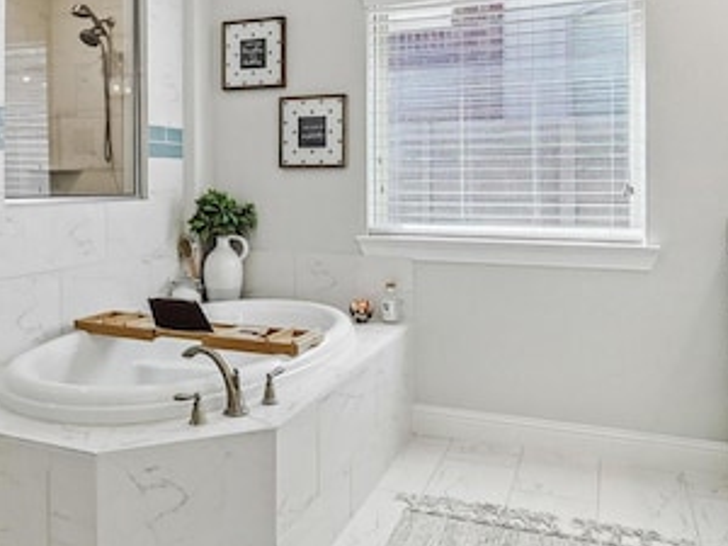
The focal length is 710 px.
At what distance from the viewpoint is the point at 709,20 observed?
283cm

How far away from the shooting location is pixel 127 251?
2988mm

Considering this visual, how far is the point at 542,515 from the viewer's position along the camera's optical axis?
2657 millimetres

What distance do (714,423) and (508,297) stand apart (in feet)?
2.95

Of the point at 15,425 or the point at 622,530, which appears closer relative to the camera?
the point at 15,425

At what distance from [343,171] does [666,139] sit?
1.36 m

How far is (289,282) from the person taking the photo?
11.4 feet

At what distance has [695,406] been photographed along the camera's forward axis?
10.00ft

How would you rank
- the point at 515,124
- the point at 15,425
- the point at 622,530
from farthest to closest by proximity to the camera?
the point at 515,124, the point at 622,530, the point at 15,425

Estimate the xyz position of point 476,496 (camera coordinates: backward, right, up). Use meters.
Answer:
(-2.80, 0.40, -0.81)

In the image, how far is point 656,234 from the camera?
2982 millimetres

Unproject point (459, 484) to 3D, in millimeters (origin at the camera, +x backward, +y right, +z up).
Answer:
(-2894, 351, -795)

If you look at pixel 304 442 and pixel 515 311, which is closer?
pixel 304 442

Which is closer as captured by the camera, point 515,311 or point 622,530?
point 622,530

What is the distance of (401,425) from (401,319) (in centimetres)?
46

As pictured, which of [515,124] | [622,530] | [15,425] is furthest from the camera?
[515,124]

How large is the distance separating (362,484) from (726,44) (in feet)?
7.11

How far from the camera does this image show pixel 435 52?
3206 millimetres

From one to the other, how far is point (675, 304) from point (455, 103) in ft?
4.02

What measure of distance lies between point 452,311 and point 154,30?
1.87m

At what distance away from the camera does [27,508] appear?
1.83m

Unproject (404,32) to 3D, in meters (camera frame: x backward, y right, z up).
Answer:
(-3.24, 0.18, 1.12)

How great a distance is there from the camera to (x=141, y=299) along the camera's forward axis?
3101 mm
